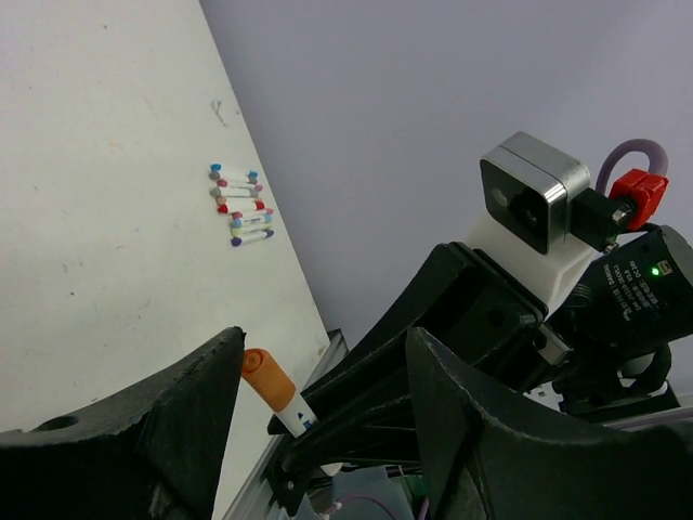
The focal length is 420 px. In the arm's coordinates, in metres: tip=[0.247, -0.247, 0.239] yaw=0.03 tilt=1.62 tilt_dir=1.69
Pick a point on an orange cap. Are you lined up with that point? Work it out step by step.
Orange cap: pixel (263, 374)
Going straight down, the gripper lands at: (271, 350)
Offset right in the picture ≈ 0.002 m
Offset up in the picture ≈ -0.008 m
Picture right, in the arm's axes = (cos(yaw), sin(yaw)) = (cos(0.03), sin(0.03)) = (1.000, 0.030)
Picture up, in the arm's axes = (-sin(yaw), cos(yaw)) = (-0.030, 1.000)
Move = offset right × picture right + offset up × picture up = 0.002 × (1.000, 0.030) + (-0.008) × (-0.030, 1.000) = (0.002, -0.008) m
Target = tip + move = (0.247, -0.247) + (0.002, -0.008) = (0.249, -0.255) m
Length of the move = √(0.002² + (-0.008)²) = 0.008 m
Lined up (within 0.02 m)? 0.008 < 0.02, so yes
